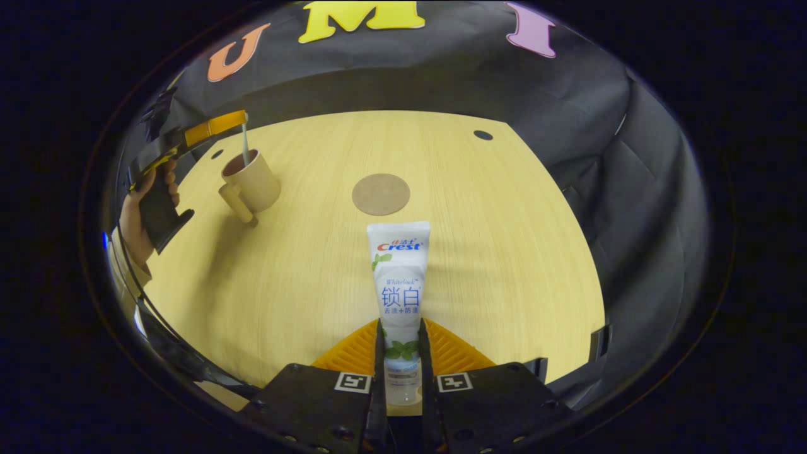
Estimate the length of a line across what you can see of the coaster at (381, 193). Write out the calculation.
True size ~ 9.2 cm
Opposite edges: (352, 194), (410, 194)
Apparent size = 410 - 352 = 58 px
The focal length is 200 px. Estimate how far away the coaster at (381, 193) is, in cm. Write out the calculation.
Depth = focal length * true size / apparent size = 200 * 9.2 / 58 = 31.7 cm
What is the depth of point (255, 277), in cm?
22.0
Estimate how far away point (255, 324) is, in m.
0.18
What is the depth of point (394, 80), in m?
0.41
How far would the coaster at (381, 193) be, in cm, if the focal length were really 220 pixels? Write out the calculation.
Depth = focal length * true size / apparent size = 220 * 9.2 / 58 = 34.9 cm
